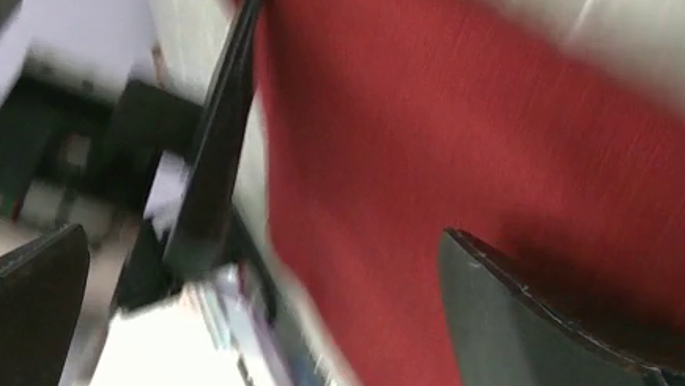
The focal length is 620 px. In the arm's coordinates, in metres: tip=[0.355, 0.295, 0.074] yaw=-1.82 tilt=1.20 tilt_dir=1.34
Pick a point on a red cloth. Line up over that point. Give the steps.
Red cloth: at (421, 114)
Going straight down, the gripper lands at: (458, 176)
Offset right in the picture: about -0.020 m
Offset up in the picture: about 0.005 m
Picture right, in the arm's axes = (cos(yaw), sin(yaw)) = (cos(-1.82), sin(-1.82)) = (-0.247, -0.969)
Picture up, in the arm's axes = (-sin(yaw), cos(yaw)) = (0.969, -0.247)
Move = offset right * picture right + offset up * picture up = -0.020 * (-0.247, -0.969) + 0.005 * (0.969, -0.247) = (0.010, 0.018) m
New position = tip + move = (0.355, 0.295) + (0.010, 0.018) = (0.365, 0.313) m
Distance to move = sqrt(0.010^2 + 0.018^2) = 0.021 m
Lined up already (within 0.02 m)? 0.021 >= 0.02, so no
